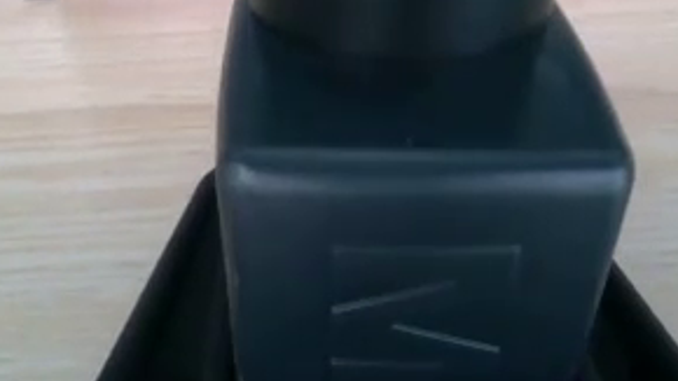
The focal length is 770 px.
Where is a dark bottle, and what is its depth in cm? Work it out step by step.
Position in the image: (429, 164)
Edge pixels: (218, 192), (627, 192)
Size in pixels = 627 − 218 = 409 px
True size ≈ 3.4 cm
Depth = focal length × true size / size in pixels = 770 × 3.4 / 409 = 6.4 cm
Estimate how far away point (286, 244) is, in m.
0.066
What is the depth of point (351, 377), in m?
0.075
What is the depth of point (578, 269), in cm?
6.7
